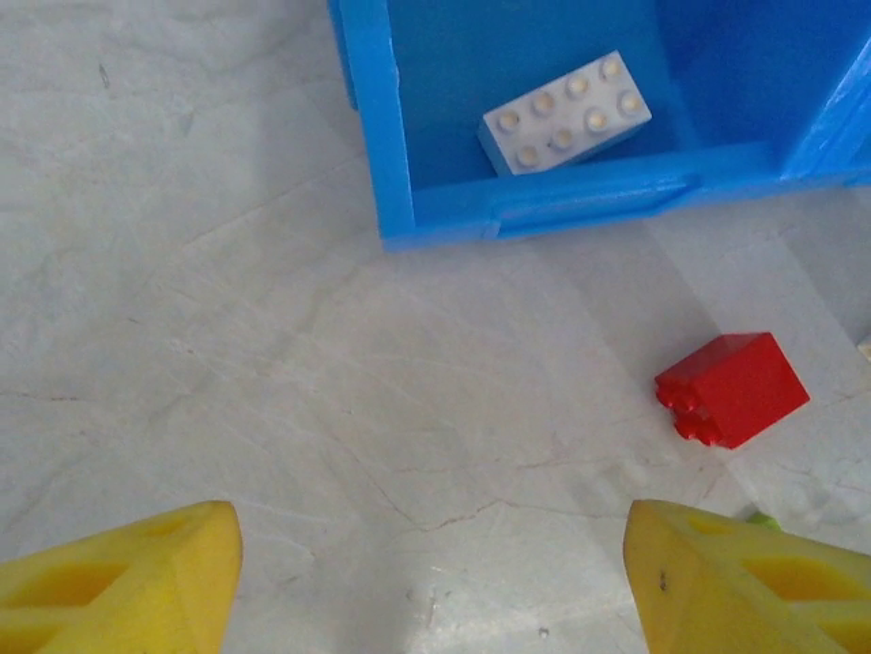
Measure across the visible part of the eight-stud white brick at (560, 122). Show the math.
Physical size: about 6.6 cm
Opposite edges: (489, 157), (636, 86)
Size in pixels = sqrt((636 - 489)^2 + (157 - 86)^2) = 163 px
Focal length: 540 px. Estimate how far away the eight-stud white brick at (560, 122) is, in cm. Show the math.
Depth = focal length * physical size / size in pixels = 540 * 6.6 / 163 = 21.9 cm
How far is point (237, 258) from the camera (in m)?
0.23
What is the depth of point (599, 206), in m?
0.20
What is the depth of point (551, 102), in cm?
21.6
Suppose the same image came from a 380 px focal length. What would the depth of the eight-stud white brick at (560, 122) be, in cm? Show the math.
Depth = focal length * physical size / size in pixels = 380 * 6.6 / 163 = 15.4 cm
